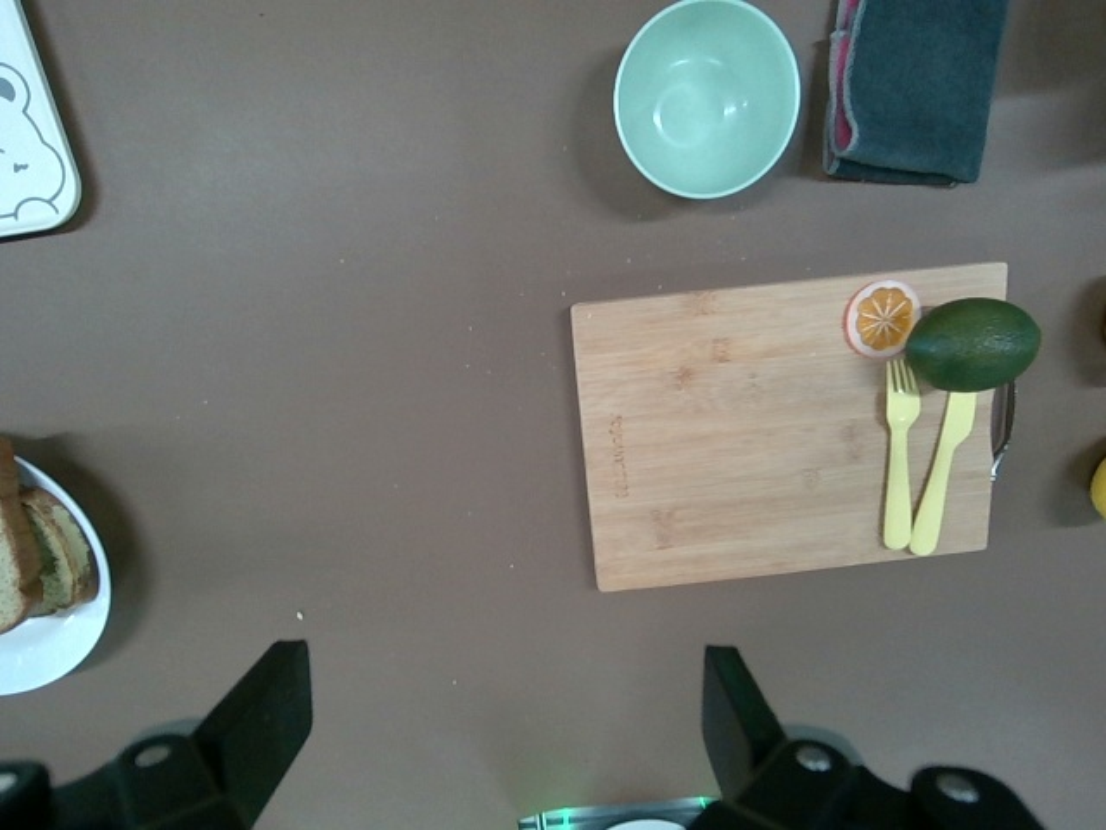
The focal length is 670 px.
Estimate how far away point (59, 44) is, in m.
0.46
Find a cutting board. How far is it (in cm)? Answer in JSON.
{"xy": [735, 427], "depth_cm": 52.2}
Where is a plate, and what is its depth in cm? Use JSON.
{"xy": [44, 649], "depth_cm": 54.4}
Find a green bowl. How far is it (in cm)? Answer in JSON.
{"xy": [709, 73], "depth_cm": 45.3}
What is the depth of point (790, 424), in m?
0.52
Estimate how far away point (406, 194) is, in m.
0.49
